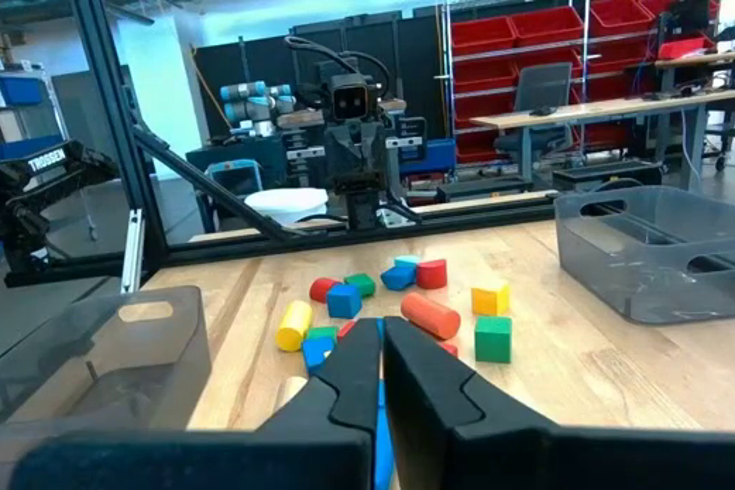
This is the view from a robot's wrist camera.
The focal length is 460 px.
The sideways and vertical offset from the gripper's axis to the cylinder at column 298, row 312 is 5.1 centimeters to the left and 17.3 centimeters down.
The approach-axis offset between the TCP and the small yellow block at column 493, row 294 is 33.0 centimeters.
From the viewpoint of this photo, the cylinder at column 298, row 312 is 49.0 centimeters away.
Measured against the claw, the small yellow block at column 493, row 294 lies right.
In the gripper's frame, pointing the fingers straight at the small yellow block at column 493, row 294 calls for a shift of 15.1 centimeters to the right and 14.6 centimeters down.
